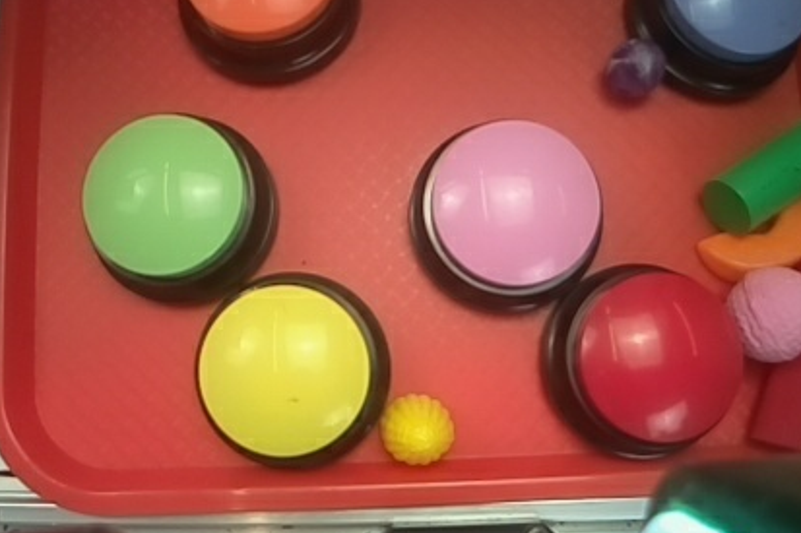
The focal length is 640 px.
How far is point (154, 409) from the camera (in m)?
0.299
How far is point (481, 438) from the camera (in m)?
0.299
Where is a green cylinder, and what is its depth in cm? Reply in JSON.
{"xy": [796, 163], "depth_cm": 28.1}
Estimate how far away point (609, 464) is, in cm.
29.3
